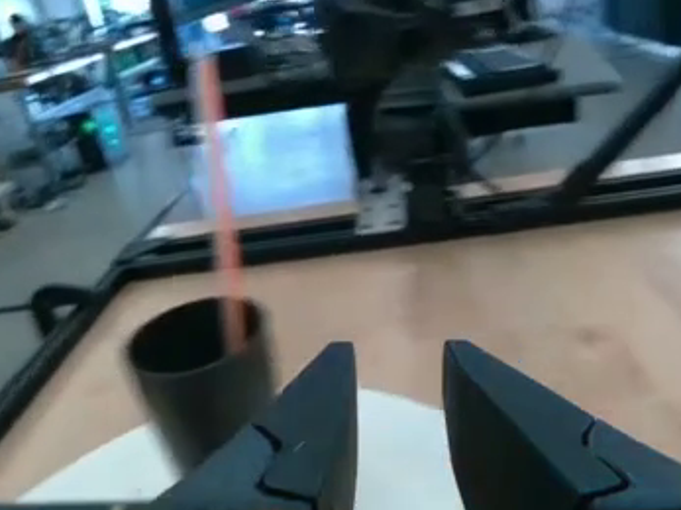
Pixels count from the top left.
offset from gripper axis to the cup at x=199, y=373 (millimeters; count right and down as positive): -75, 102
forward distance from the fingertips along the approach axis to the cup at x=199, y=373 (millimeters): 169
